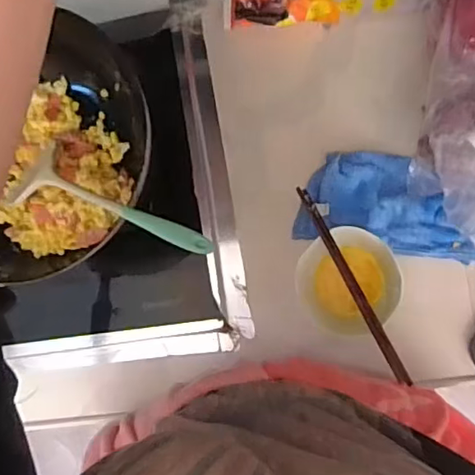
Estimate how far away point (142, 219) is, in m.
0.550
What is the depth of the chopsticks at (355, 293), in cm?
61.8
